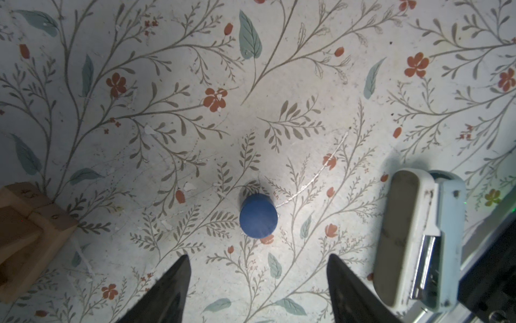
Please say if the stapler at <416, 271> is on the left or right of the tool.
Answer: right
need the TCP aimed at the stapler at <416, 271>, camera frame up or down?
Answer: down
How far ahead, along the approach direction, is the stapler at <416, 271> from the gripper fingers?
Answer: about 0.024 meters
